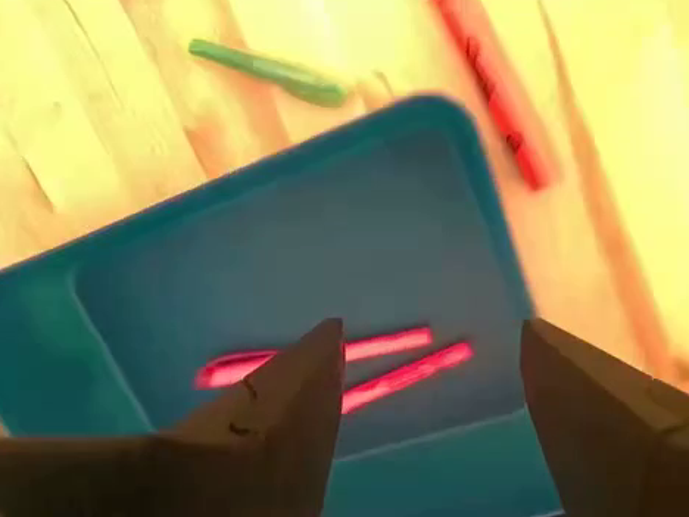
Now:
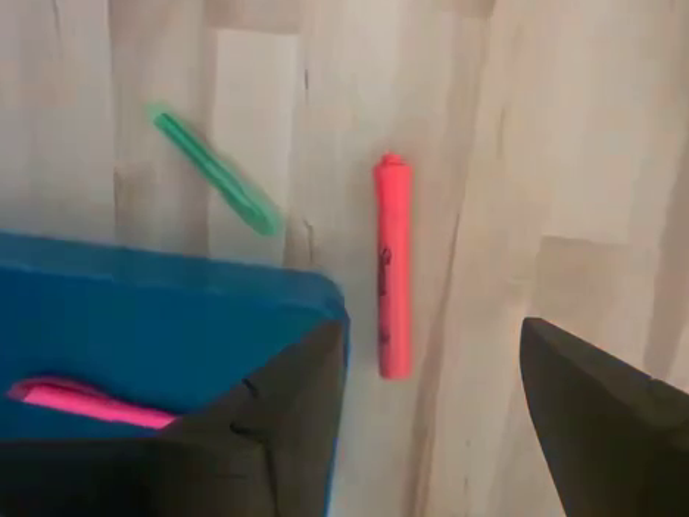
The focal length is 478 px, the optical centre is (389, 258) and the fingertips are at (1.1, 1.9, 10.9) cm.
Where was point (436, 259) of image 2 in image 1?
[530, 39]
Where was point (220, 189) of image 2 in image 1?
[278, 82]
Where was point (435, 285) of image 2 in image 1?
[542, 64]
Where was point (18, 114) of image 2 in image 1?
[86, 121]
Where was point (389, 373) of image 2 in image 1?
[537, 182]
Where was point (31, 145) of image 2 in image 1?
[109, 144]
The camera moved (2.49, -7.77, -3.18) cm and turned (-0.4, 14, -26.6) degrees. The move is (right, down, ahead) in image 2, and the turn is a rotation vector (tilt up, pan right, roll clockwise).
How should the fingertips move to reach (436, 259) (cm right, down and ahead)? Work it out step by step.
Same point in image 1: (530, 39)
Lens distortion: small
With the camera's turn undone = (530, 39) rotated by (0.4, -14, 26.6) degrees = (491, 104)
Shift in y = 104 - 259 = -155 px
Pixels from centre = 104 - 258 = -154 px
Depth = (focal length · move down - pixels from centre · move ahead) / shift = (478 · (-7.77) - (-154) · (-3.18)) / (-155) = (-3714.06 - 489.72) / (-155) = -4203.78 / (-155) = 27.1 cm
Right of the camera = (x - centre x) · depth / focal length = (436 - 389) · 27.1 / 478 = 2.7 cm
Down from the camera = (y - centre y) · depth / focal length = (259 - 258) · 27.1 / 478 = 0.1 cm
From the fingertips = (right, down, depth) - fingertips = (2.7, 0.1, 27.1) - (1.1, 1.9, 10.9) = (1.6, -1.8, 16.2) cm
Between the fingers? no
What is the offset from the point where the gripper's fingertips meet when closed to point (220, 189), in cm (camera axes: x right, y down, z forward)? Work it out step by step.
Same point in image 1: (278, 82)
Lens distortion: small
With the camera's turn undone = (278, 82) rotated by (0.4, -14, 26.6) degrees = (251, 5)
Shift in y = 5 - 189 = -184 px
Pixels from centre = 5 - 258 = -253 px
Depth = (focal length · move down - pixels from centre · move ahead) / shift = (478 · (-7.77) - (-253) · (-3.18)) / (-184) = (-3714.06 - 804.54) / (-184) = -4518.6 / (-184) = 24.6 cm
Right of the camera = (x - centre x) · depth / focal length = (220 - 389) · 24.6 / 478 = -8.7 cm
Down from the camera = (y - centre y) · depth / focal length = (189 - 258) · 24.6 / 478 = -3.6 cm
From the fingertips = (right, down, depth) - fingertips = (-8.7, -3.6, 24.6) - (1.1, 1.9, 10.9) = (-9.8, -5.5, 13.7) cm
Between the fingers? no
